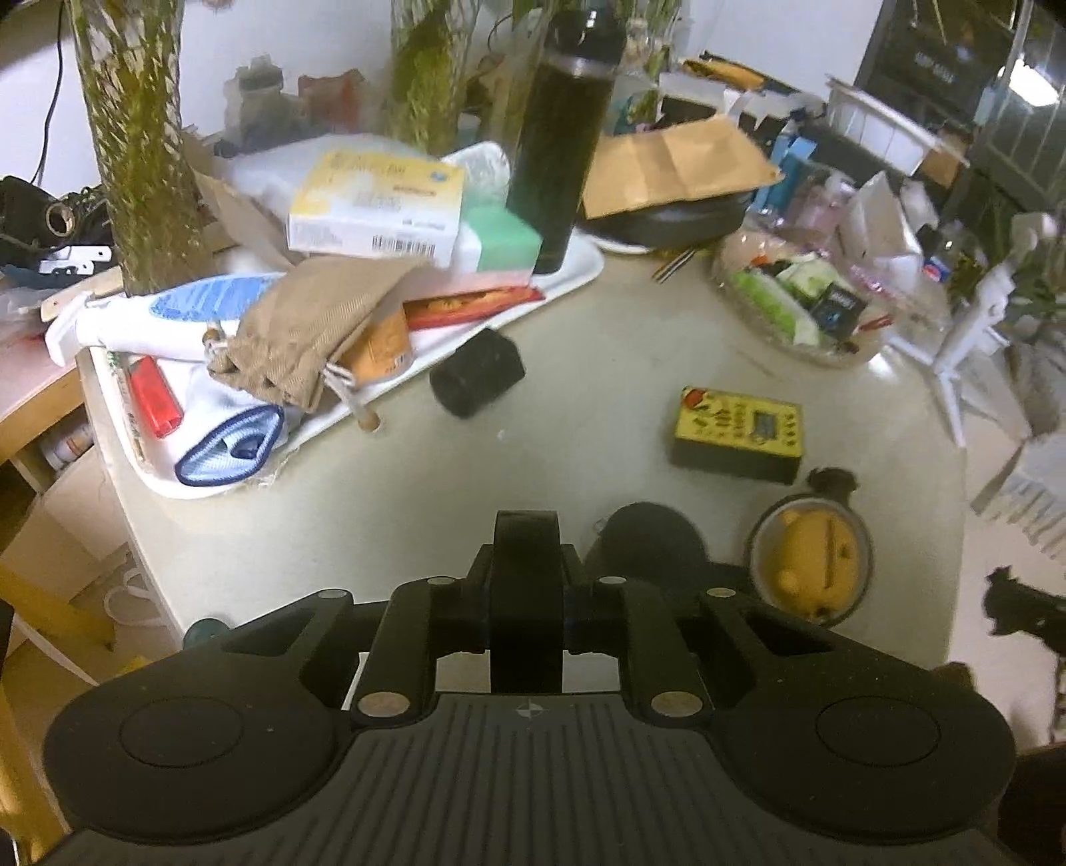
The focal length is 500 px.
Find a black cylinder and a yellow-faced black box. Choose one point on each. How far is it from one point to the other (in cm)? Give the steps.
Black cylinder: at (477, 382), depth ≈ 29.2 cm
Yellow-faced black box: at (737, 433), depth ≈ 29.9 cm
Offset across the image ≈ 16.7 cm
Depth offset = 29.9 − 29.2 = 0.7 cm
Total distance = √(offset across the image² + depth offset²) = √(16.7² + 0.7²) = 16.7 cm
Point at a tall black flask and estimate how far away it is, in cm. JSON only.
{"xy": [563, 134], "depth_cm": 33.4}
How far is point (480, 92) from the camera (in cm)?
77.4
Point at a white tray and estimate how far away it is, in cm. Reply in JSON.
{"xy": [573, 267], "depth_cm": 43.8}
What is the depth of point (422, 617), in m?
0.09
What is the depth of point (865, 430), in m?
0.40
